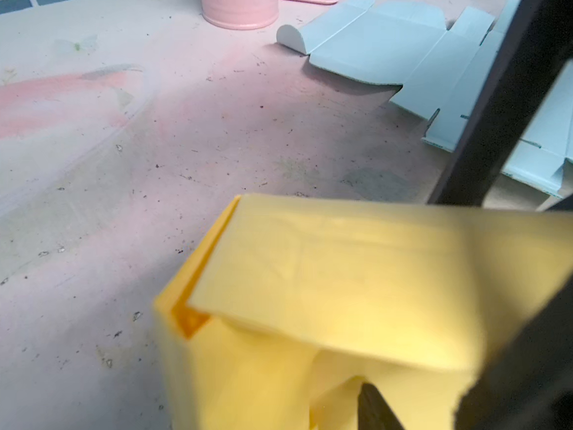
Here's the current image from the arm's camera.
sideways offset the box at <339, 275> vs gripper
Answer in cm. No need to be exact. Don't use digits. right by one centimetre
